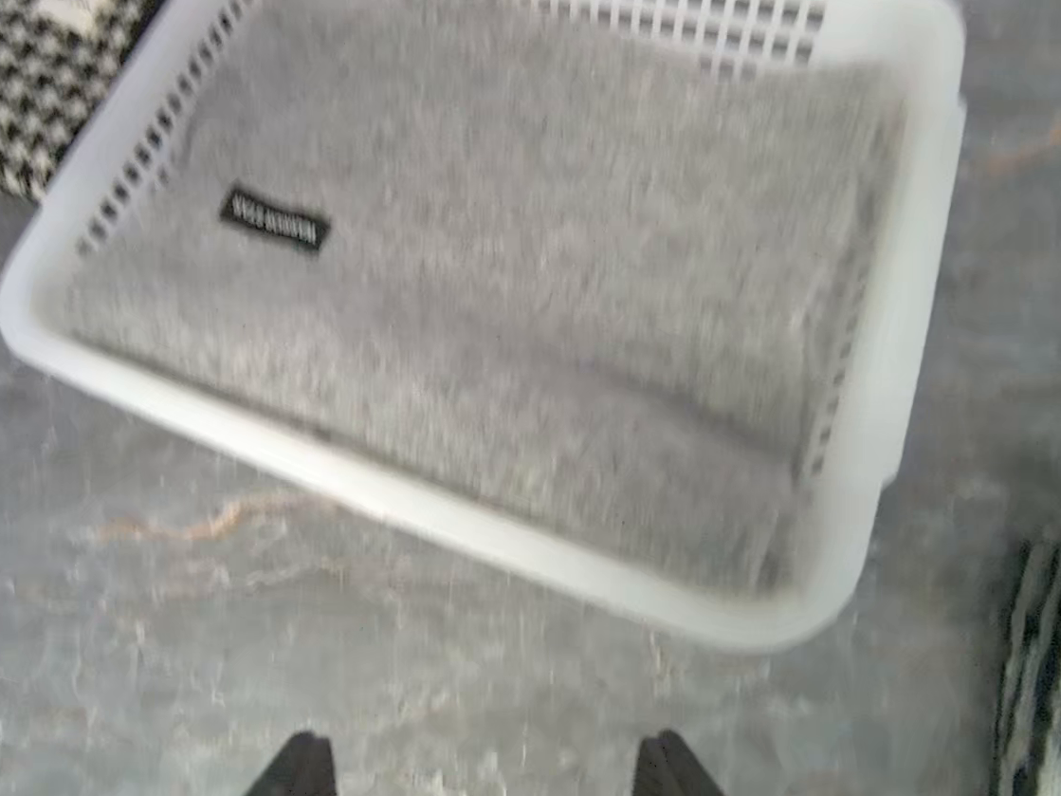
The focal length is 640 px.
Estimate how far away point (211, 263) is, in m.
0.28
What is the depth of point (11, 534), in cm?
35.3
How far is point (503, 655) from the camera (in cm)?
29.5
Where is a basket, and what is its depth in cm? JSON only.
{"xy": [748, 9], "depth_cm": 27.3}
